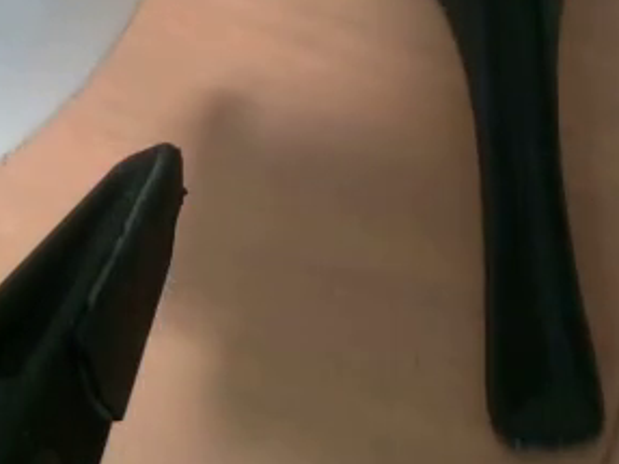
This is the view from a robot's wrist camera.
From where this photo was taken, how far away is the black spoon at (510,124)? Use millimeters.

The depth is 145 millimeters.

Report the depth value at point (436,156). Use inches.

6.1 inches from the camera.

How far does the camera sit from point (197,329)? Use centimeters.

Depth: 15.2 centimeters.

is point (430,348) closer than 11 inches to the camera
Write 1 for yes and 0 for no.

1

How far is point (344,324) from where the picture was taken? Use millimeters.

Estimated at 148 millimeters.

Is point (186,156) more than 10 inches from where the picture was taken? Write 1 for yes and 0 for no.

0

